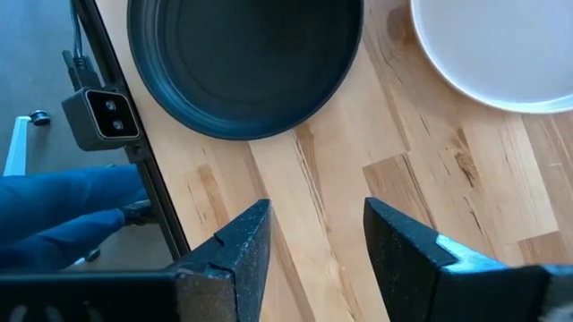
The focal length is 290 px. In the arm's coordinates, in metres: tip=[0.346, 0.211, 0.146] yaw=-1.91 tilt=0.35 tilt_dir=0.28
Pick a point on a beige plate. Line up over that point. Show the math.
Beige plate: pixel (498, 43)
Spot straight below the gripper: (339, 169)
Offset right in the picture ~ 0.122 m
Offset up in the picture ~ 0.104 m
Picture right, in the arm's axes = (cos(yaw), sin(yaw)) = (cos(-1.91), sin(-1.91)) = (-0.333, -0.943)
Picture up, in the arm's axes = (-sin(yaw), cos(yaw)) = (0.943, -0.333)
Move = offset right * picture right + offset up * picture up = 0.122 * (-0.333, -0.943) + 0.104 * (0.943, -0.333) = (0.057, -0.150) m
Goal = tip + move = (0.346, 0.211) + (0.057, -0.150) = (0.403, 0.061) m
Length of the move = sqrt(0.057**2 + (-0.150)**2) = 0.160 m
Lined up to begin with (within 0.02 m)? 0.160 >= 0.02, so no
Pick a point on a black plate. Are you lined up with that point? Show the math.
Black plate: pixel (243, 61)
Spot straight below the gripper: (339, 169)
Offset right in the picture ~ -0.086 m
Offset up in the picture ~ 0.096 m
Picture right, in the arm's axes = (cos(yaw), sin(yaw)) = (cos(-1.91), sin(-1.91)) = (-0.333, -0.943)
Picture up, in the arm's axes = (-sin(yaw), cos(yaw)) = (0.943, -0.333)
Move = offset right * picture right + offset up * picture up = -0.086 * (-0.333, -0.943) + 0.096 * (0.943, -0.333) = (0.119, 0.049) m
Goal = tip + move = (0.346, 0.211) + (0.119, 0.049) = (0.465, 0.260) m
Length of the move = sqrt(0.119**2 + 0.049**2) = 0.129 m
Lined up (within 0.02 m)? 0.129 >= 0.02, so no
